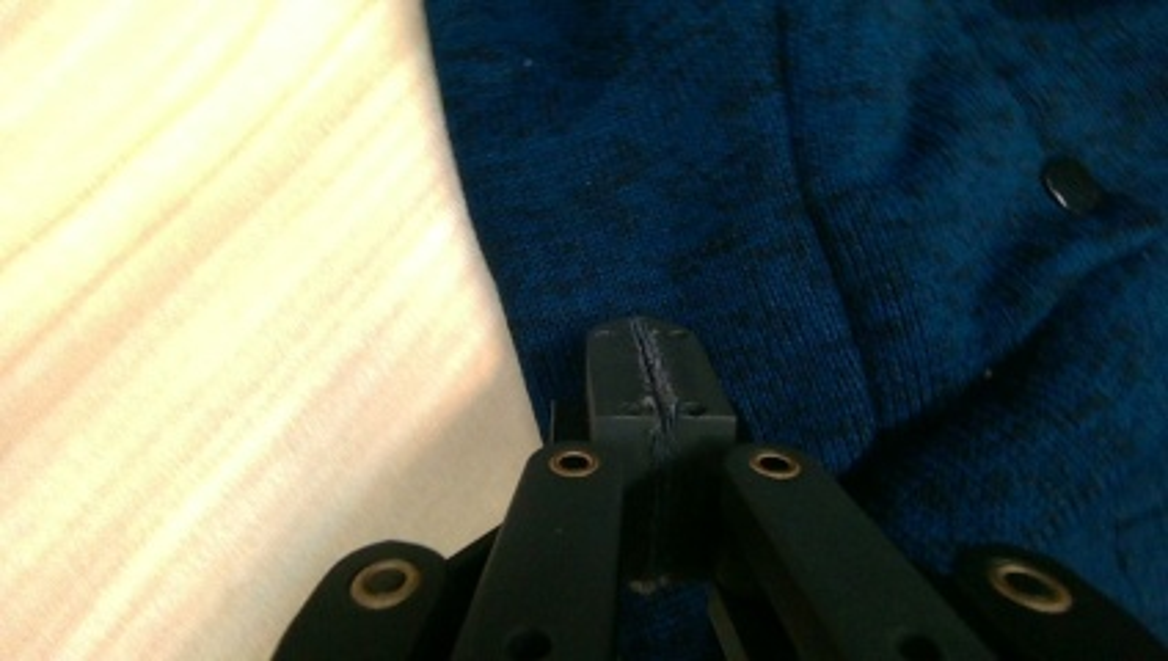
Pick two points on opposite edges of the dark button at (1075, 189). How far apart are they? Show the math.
Real size: about 1.3 cm
Edge pixels: (1047, 161), (1094, 208)
Apparent size = sqrt((1094 - 1047)^2 + (208 - 161)^2) = 66 px
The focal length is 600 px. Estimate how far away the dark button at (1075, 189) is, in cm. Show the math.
Distance = focal length * real size / apparent size = 600 * 1.3 / 66 = 11.8 cm
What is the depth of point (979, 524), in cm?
9.5
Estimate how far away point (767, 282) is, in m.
0.103
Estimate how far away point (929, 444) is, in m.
0.099
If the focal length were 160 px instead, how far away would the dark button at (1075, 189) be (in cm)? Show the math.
Distance = focal length * real size / apparent size = 160 * 1.3 / 66 = 3.2 cm
